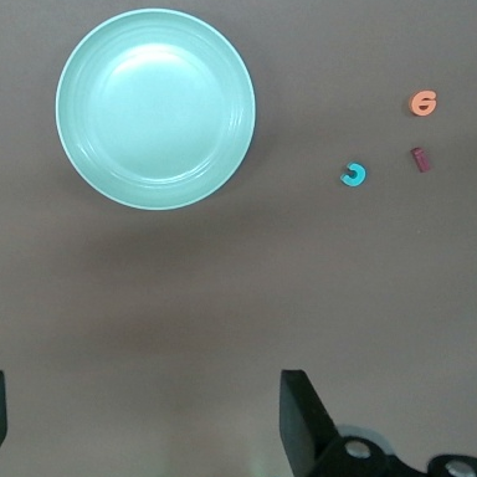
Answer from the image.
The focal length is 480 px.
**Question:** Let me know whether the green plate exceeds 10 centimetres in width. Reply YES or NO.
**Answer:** YES.

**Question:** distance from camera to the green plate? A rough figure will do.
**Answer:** Approximately 49 centimetres.

